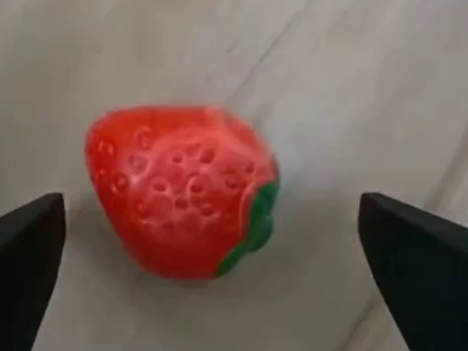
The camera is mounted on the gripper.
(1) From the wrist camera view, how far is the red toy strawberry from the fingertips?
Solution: 0.8 inches
